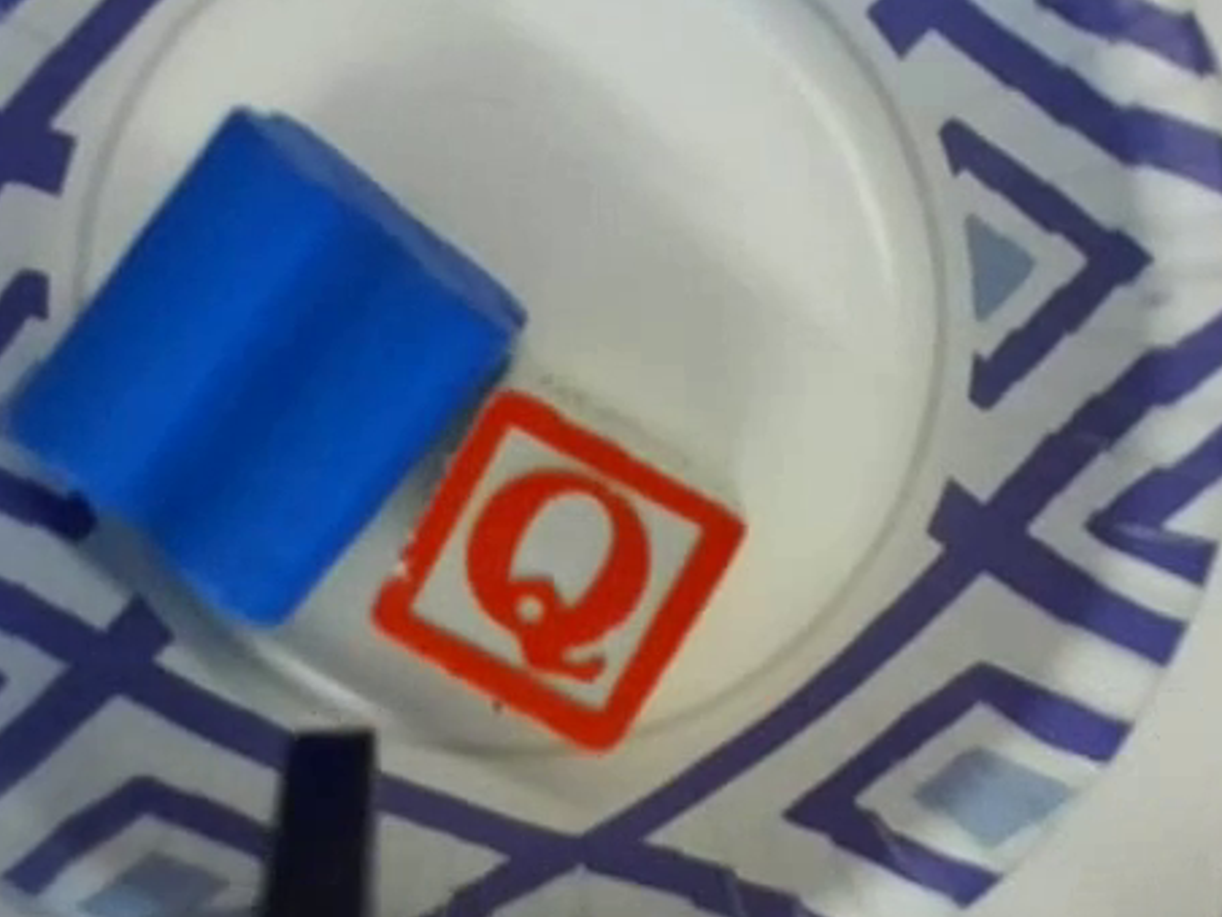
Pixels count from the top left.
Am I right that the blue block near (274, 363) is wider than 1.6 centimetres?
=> Yes.
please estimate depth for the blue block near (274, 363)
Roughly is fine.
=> Depth: 18 centimetres.
